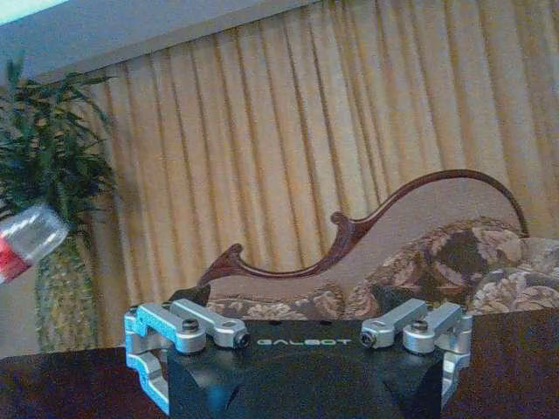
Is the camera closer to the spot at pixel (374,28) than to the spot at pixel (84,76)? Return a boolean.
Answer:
true
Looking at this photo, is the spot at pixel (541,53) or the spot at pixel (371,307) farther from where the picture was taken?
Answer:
spot at pixel (541,53)
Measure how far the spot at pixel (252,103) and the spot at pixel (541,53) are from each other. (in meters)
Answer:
1.74
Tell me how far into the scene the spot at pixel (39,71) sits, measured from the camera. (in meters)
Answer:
2.40
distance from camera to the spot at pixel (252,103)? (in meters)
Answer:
2.33
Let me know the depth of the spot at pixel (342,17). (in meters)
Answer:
2.22
